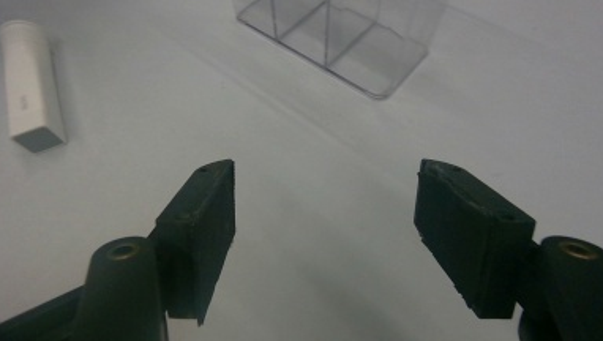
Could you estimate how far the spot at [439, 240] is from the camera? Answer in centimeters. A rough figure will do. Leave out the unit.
9
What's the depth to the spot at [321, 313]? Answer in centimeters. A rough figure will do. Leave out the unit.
15
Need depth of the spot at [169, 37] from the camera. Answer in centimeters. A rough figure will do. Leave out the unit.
24
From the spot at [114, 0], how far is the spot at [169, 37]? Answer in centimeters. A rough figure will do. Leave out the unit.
7
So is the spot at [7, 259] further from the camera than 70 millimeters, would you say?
Yep.
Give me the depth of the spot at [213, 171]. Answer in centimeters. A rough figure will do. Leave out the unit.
9
